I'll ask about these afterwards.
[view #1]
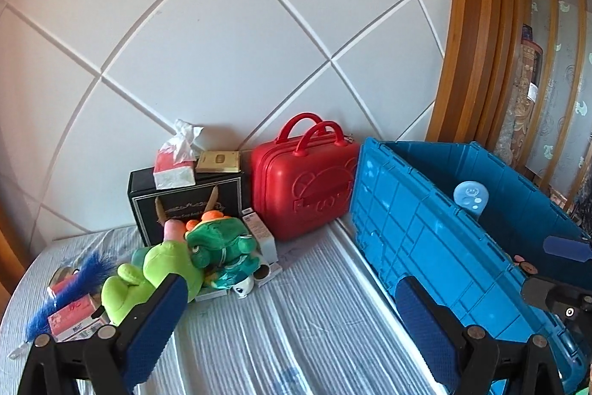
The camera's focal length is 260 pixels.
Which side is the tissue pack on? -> Left.
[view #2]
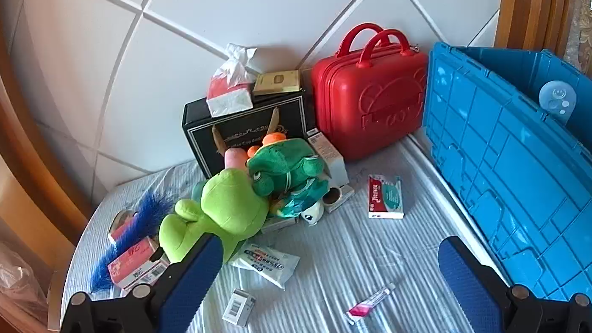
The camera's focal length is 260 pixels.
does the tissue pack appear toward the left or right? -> Right.
